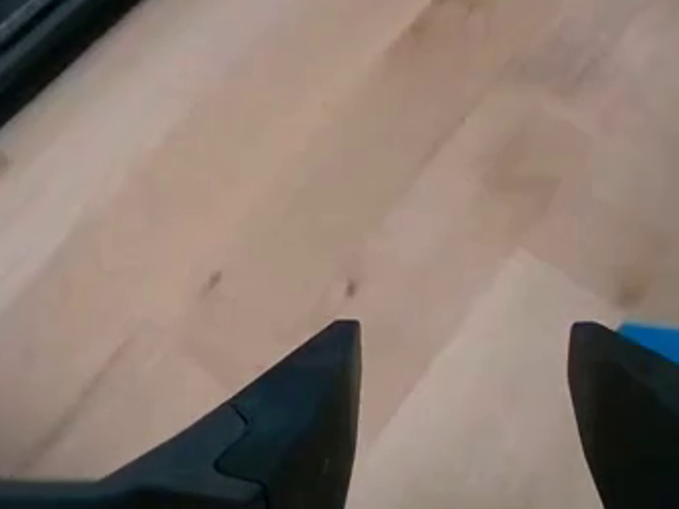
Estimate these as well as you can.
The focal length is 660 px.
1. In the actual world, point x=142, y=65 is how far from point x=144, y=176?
Roughly 0.057 meters
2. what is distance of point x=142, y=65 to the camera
Roughly 0.295 meters
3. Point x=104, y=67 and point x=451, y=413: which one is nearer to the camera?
Point x=451, y=413
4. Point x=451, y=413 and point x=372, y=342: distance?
Roughly 0.037 meters
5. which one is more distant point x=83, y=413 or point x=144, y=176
Point x=144, y=176
